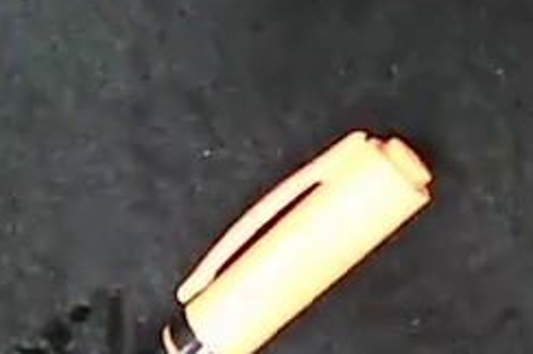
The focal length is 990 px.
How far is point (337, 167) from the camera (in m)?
0.15
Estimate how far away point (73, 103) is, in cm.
15.7
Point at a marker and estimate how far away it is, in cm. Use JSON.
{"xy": [354, 195], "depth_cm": 14.9}
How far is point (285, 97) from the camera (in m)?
0.15
